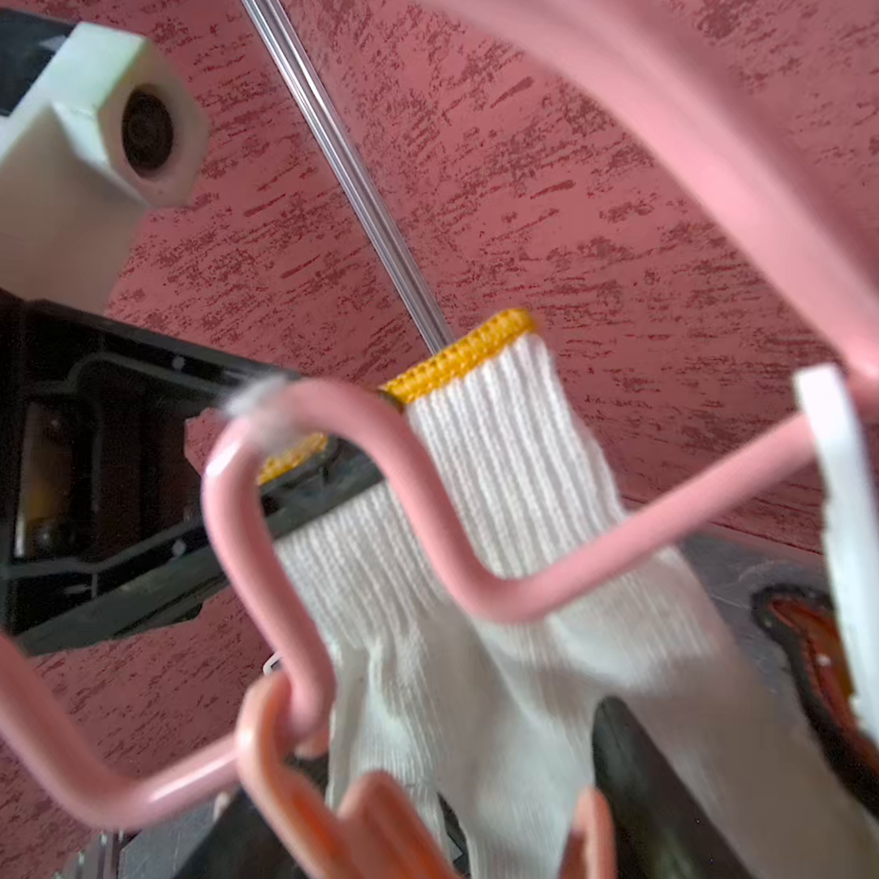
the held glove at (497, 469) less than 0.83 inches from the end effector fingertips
no
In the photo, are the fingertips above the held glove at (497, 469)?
no
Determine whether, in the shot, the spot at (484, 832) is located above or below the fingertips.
below
